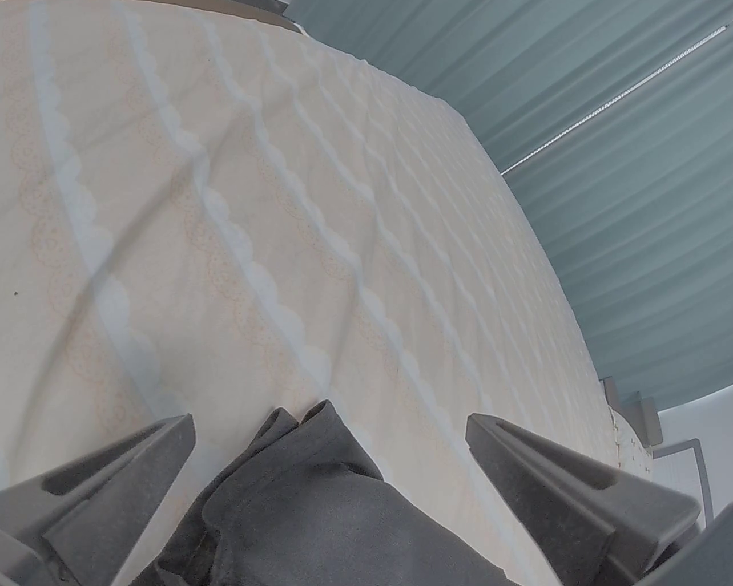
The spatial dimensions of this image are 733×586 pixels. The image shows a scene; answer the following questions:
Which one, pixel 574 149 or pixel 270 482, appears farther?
pixel 574 149

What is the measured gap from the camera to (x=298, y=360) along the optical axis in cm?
16.4

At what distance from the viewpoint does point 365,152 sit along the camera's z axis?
0.331m

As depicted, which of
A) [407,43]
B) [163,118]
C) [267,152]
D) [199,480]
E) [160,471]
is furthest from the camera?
[407,43]

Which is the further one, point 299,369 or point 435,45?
point 435,45

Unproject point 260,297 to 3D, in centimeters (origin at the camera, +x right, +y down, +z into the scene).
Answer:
(-6.0, 0.3, 16.2)

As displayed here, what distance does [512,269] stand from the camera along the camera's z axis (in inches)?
23.04

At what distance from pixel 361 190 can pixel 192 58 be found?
0.201m

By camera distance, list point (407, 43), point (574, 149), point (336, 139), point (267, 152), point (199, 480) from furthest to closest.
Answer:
1. point (407, 43)
2. point (574, 149)
3. point (336, 139)
4. point (267, 152)
5. point (199, 480)

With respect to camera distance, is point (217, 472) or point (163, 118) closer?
point (217, 472)

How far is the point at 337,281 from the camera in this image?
0.692 feet

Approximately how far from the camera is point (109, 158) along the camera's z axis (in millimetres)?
116

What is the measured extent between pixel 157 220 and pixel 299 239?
9.4 cm

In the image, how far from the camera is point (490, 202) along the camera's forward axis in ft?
2.300

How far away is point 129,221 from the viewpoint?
117mm

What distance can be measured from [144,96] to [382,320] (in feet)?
0.789

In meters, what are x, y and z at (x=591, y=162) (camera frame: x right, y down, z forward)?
(1.065, -0.580, 1.139)

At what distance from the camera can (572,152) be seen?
1.161 m

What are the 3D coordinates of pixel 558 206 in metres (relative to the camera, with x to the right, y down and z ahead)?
(0.957, -0.407, 1.308)

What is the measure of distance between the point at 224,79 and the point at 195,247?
177 mm

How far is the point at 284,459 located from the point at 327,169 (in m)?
0.238

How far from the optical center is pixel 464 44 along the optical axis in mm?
1172

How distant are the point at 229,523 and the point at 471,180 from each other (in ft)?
2.369
